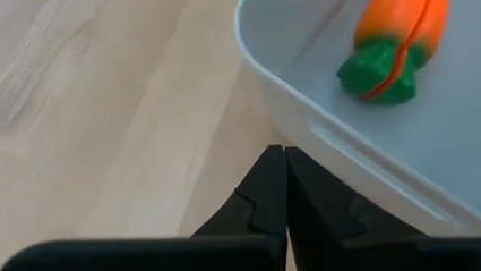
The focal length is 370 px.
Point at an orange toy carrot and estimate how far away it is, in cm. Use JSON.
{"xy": [401, 26], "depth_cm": 17.3}
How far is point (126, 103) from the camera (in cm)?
20.3
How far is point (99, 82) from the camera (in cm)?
21.0
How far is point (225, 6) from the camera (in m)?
0.223
